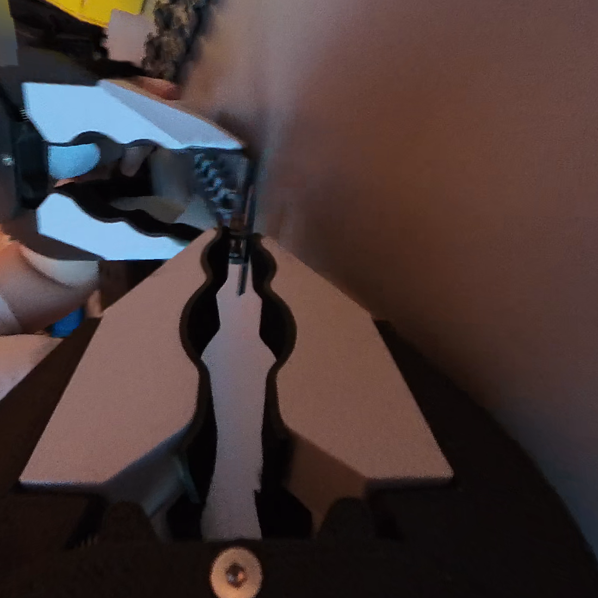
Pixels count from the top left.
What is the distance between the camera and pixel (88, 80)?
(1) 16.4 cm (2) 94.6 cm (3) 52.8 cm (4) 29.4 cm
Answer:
(1) 16.4 cm
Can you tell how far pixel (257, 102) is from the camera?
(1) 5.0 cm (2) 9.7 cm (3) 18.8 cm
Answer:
(3) 18.8 cm
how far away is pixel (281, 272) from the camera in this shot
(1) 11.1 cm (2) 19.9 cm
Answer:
(1) 11.1 cm
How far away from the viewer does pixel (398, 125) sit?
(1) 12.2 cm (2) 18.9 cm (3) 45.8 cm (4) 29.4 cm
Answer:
(1) 12.2 cm
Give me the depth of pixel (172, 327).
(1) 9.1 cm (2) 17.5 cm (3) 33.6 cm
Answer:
(1) 9.1 cm
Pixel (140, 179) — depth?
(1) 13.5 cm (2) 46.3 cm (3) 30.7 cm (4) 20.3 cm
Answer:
(3) 30.7 cm
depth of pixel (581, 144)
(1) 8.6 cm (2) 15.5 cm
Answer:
(1) 8.6 cm
